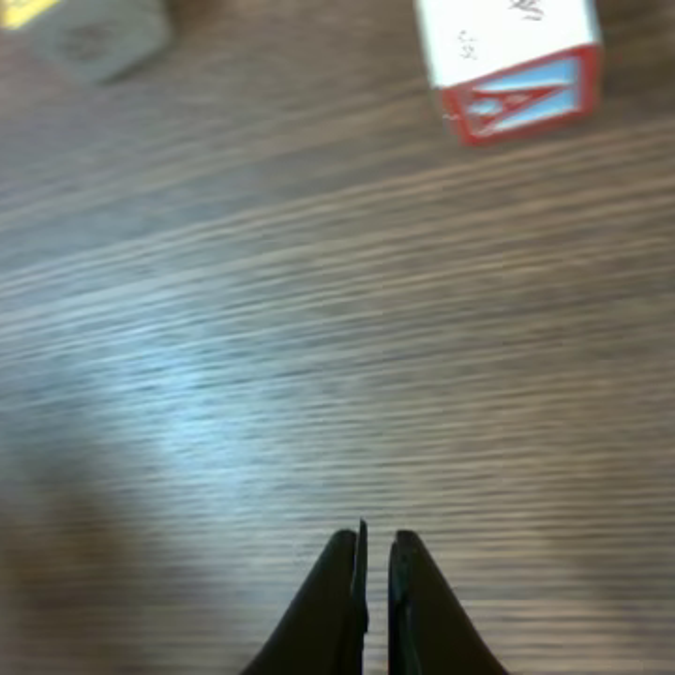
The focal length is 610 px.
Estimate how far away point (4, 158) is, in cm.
19.4
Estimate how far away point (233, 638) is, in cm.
15.1
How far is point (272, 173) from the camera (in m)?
0.162
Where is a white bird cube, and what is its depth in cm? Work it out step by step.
Position in the image: (92, 36)
Opposite edges: (27, 41), (169, 41)
Apparent span = 169 - 27 = 142 px
Actual span ~ 3.7 cm
Depth = focal length * actual span / apparent span = 610 * 3.7 / 142 = 15.9 cm
